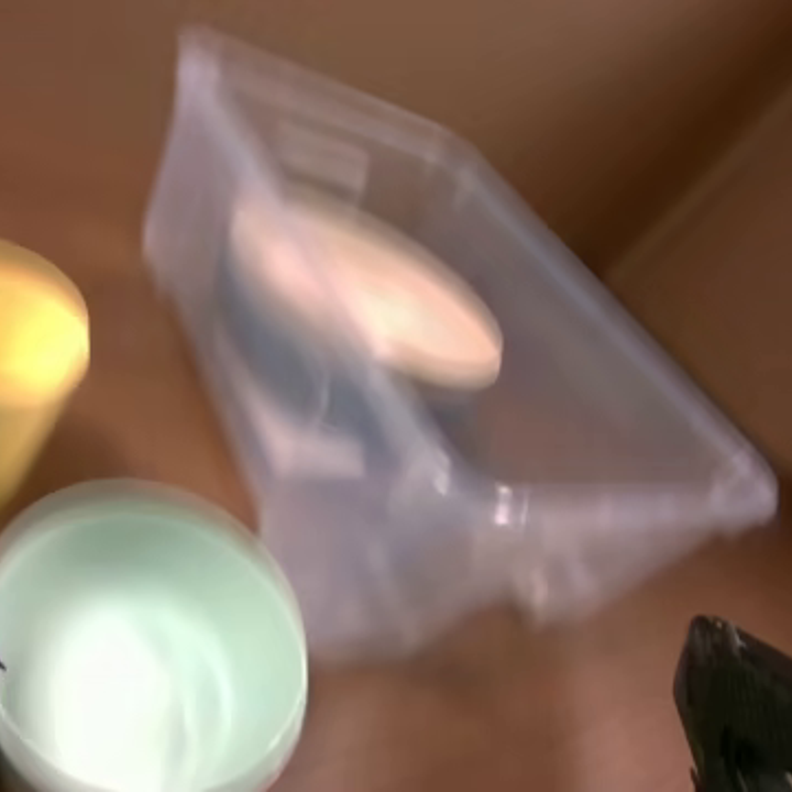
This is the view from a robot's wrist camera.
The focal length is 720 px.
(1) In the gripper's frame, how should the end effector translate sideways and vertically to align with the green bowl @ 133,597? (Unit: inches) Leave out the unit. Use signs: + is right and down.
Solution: -3.4, 5.4
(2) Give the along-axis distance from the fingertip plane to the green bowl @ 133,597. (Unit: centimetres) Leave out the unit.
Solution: 16.3
